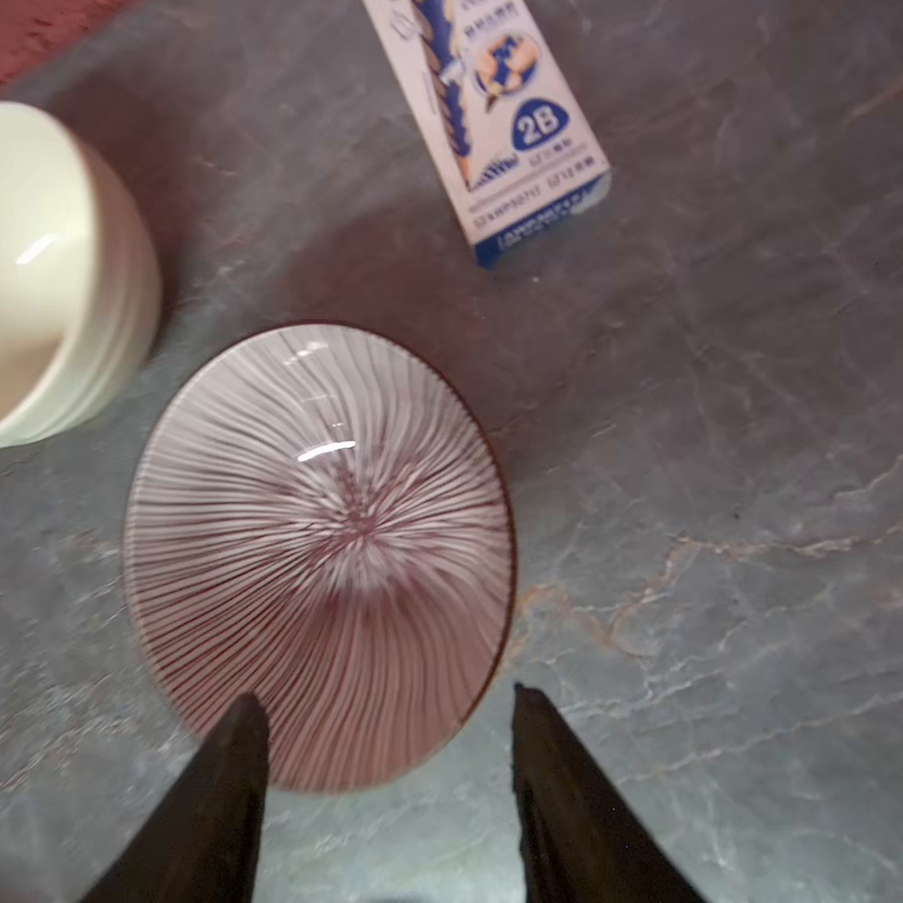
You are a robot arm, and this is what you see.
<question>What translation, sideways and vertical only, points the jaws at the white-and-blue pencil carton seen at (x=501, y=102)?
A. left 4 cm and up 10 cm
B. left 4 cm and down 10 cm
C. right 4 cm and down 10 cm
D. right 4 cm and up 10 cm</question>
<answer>D.</answer>
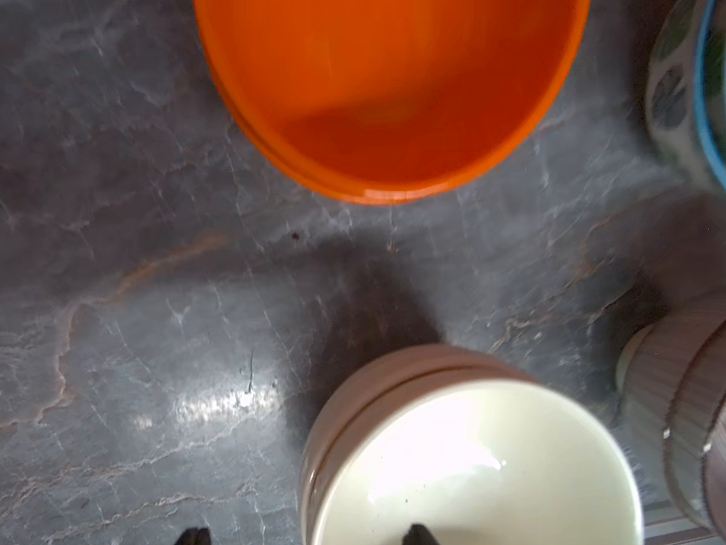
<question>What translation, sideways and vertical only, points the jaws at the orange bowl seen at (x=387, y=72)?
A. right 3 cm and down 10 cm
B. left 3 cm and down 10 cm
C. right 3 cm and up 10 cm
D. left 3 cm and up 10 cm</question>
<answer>C.</answer>
